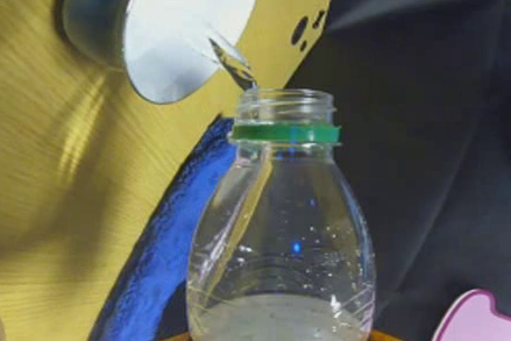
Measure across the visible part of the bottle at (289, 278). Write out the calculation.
True size ≈ 5.8 cm
Edges: (187, 278), (374, 278)
Apparent size = 374 − 187 = 187 px
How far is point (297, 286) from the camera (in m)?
0.11
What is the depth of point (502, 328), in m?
0.44
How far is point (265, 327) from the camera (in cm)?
10.8
